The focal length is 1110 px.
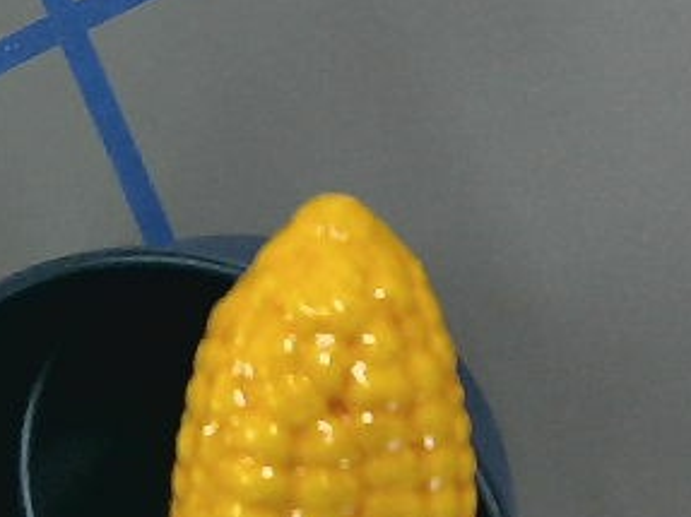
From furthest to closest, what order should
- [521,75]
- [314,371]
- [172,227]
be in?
[172,227] > [521,75] > [314,371]

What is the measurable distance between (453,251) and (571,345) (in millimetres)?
42

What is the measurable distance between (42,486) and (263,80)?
0.15m

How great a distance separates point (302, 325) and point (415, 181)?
0.20 metres

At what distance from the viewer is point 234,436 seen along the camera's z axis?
0.14 meters

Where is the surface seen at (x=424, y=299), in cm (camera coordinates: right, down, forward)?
(1.0, 0.5, 15.0)

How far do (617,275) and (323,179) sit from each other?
3.47 inches

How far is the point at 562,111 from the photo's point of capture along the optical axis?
32.3 centimetres

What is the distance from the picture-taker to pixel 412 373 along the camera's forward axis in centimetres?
14.2

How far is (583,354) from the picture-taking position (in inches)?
13.08

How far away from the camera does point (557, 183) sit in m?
0.33

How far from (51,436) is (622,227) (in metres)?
0.19

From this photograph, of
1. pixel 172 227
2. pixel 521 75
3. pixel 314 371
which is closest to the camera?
pixel 314 371

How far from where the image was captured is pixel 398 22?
0.33 m

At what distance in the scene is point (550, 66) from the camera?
322 millimetres

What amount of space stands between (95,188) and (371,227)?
21.7cm

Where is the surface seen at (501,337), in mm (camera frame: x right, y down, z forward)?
(45, 23, 335)

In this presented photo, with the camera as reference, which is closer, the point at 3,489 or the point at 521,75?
the point at 521,75

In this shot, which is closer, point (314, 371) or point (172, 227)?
point (314, 371)

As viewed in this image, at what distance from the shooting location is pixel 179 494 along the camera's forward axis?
0.15 m

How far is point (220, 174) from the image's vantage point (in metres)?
0.34

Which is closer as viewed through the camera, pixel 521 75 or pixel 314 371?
pixel 314 371

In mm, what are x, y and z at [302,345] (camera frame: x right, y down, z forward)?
(-5, 11, 139)
